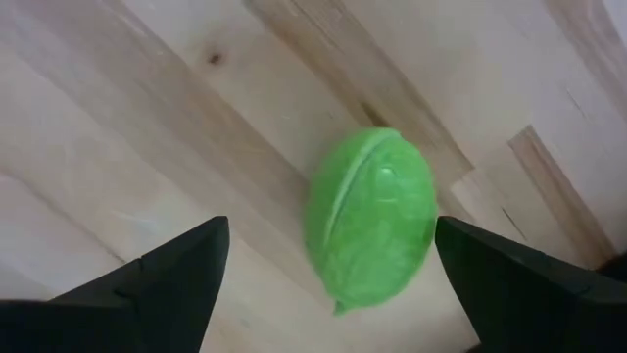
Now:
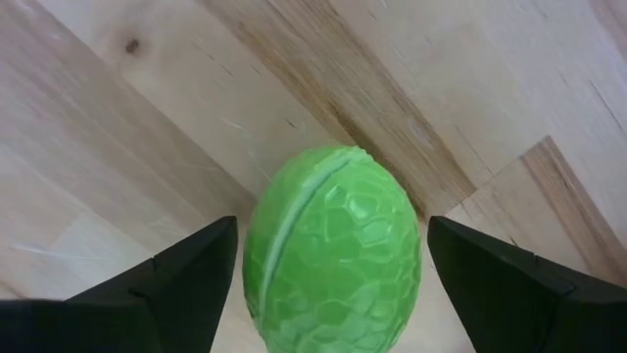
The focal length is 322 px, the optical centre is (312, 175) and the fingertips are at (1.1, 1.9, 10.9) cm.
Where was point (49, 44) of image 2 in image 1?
[154, 58]
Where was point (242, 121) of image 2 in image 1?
[294, 113]
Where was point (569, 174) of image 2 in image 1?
[547, 156]
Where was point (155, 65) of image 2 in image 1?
[230, 71]
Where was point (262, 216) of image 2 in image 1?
[320, 183]
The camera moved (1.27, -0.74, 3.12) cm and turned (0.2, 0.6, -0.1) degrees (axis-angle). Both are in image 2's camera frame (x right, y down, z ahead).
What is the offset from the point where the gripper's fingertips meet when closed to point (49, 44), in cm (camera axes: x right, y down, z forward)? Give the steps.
Same point in image 1: (154, 58)
Lens distortion: small
With the camera's turn undone = (154, 58) rotated by (-0.2, -0.6, 0.1) degrees = (150, 58)
Disparity in x = 150 − 49 = 101 px
Pixels from centre = 150 − 312 = -162 px
Depth = (focal length × move right − pixels from centre × move ahead) / disparity = (322 × 1.27 − (-162) × 3.12) / 101 = (408.94 − (-505.44)) / 101 = 914.38 / 101 = 9.1 cm
Right of the camera = (x − centre x) × depth / focal length = (49 − 312) × 9.1 / 322 = -7.4 cm
Down from the camera = (y − centre y) × depth / focal length = (44 − 175) × 9.1 / 322 = -3.7 cm
From the fingertips = (right, down, depth) − fingertips = (-7.4, -3.7, 9.1) − (1.1, 1.9, 10.9) = (-8.5, -5.6, -1.8) cm
Is that point where the fingertips would close? no
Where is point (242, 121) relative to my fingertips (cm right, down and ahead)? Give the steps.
Same point in image 1: (294, 113)
Lens distortion: small
With the camera's turn undone = (294, 113) rotated by (-0.2, -0.6, 0.1) degrees = (291, 114)
Disparity in x = 291 − 242 = 49 px
Pixels from centre = 291 − 312 = -21 px
Depth = (focal length × move right − pixels from centre × move ahead) / disparity = (322 × 1.27 − (-21) × 3.12) / 49 = (408.94 − (-65.52)) / 49 = 474.46 / 49 = 9.7 cm
Right of the camera = (x − centre x) × depth / focal length = (242 − 312) × 9.7 / 322 = -2.1 cm
Down from the camera = (y − centre y) × depth / focal length = (121 − 175) × 9.7 / 322 = -1.6 cm
From the fingertips = (right, down, depth) − fingertips = (-2.1, -1.6, 9.7) − (1.1, 1.9, 10.9) = (-3.2, -3.5, -1.2) cm
Is that point where the fingertips would close? no
